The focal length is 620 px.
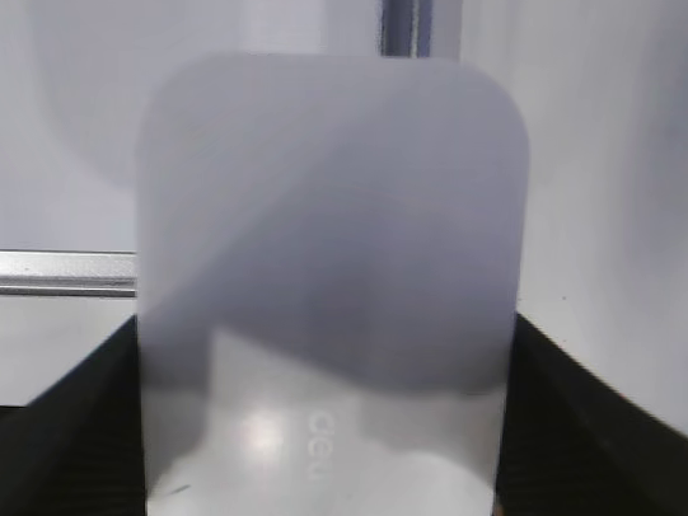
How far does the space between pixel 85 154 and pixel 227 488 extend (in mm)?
172

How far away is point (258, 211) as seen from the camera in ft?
0.320

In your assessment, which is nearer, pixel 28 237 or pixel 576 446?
pixel 576 446

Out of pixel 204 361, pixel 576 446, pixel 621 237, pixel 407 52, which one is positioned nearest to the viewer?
pixel 576 446

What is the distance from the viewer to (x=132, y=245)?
0.816 feet

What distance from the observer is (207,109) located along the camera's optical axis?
0.094 metres

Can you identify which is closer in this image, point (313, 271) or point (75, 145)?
point (313, 271)

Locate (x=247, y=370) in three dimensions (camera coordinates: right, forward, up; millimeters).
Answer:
(-16, 104, -18)

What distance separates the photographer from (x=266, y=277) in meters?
0.100

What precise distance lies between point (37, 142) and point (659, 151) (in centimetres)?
24.0

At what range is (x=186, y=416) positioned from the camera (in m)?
0.106

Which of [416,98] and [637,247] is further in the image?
[637,247]

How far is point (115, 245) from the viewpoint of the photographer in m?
0.249

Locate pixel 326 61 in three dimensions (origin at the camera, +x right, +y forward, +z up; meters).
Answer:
(-0.003, 0.093, 0.030)

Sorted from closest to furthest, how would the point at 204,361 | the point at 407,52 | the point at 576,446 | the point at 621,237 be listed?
the point at 576,446, the point at 204,361, the point at 407,52, the point at 621,237

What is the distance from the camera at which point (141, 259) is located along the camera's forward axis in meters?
0.099

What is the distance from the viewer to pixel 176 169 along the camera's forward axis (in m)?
0.095

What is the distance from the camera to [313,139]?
0.095 meters

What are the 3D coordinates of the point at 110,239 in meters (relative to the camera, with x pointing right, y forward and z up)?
(-0.094, 0.248, 0.007)

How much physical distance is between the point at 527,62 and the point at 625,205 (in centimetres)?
6.9

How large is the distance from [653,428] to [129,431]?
73 mm

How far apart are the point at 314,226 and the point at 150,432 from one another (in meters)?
0.044
